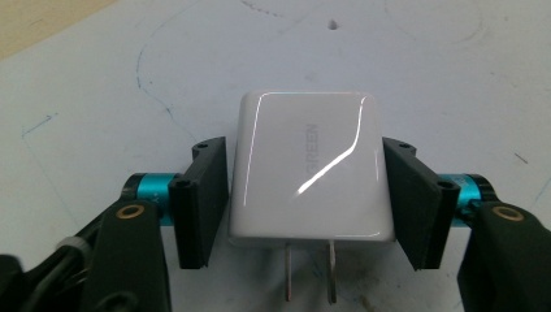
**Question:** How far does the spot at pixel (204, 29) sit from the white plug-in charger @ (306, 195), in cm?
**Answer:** ~11.0cm

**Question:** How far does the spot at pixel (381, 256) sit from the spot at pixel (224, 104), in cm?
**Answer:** ~8.7cm

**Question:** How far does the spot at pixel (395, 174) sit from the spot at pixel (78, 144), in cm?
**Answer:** ~12.3cm

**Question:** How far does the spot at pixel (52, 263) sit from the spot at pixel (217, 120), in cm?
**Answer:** ~7.6cm

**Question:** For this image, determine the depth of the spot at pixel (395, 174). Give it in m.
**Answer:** It's roughly 0.081m from the lens.

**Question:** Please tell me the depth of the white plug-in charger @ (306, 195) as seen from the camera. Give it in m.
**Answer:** It's roughly 0.078m from the lens.

